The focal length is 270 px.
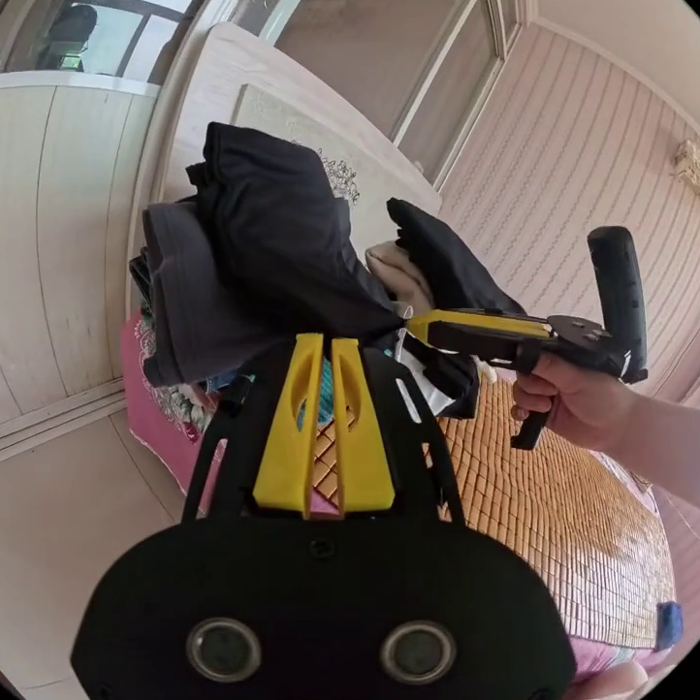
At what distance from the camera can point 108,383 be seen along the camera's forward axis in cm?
65.4

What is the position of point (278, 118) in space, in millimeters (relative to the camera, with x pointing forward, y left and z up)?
(448, 149, 501)

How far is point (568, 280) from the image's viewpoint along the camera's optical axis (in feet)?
4.959

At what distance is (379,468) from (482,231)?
81.03 inches

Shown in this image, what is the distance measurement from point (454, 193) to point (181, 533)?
2140 mm

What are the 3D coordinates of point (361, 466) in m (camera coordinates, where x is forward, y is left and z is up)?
(0.070, -0.003, -0.031)

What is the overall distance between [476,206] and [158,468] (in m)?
2.222

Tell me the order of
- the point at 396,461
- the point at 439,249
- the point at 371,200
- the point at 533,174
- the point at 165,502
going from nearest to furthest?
1. the point at 396,461
2. the point at 439,249
3. the point at 165,502
4. the point at 371,200
5. the point at 533,174

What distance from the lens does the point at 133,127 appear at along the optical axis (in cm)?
30.9

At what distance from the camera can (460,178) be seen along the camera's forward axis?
161.0cm

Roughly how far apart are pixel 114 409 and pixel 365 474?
1035 mm

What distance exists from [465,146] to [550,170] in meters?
0.612

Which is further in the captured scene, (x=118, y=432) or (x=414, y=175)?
(x=414, y=175)

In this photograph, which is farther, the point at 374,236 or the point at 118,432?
the point at 374,236

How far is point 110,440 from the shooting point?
0.611 metres

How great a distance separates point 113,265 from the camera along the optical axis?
479 mm

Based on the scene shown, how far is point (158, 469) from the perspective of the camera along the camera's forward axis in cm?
63.3

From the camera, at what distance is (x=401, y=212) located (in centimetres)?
39.8

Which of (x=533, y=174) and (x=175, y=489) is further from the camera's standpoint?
(x=533, y=174)

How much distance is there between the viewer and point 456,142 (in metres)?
1.456

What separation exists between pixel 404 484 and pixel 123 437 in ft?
3.119

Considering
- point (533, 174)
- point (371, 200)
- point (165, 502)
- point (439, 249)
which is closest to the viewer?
point (439, 249)

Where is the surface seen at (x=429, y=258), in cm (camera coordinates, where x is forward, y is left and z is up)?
(38.6, -12.1, 13.5)
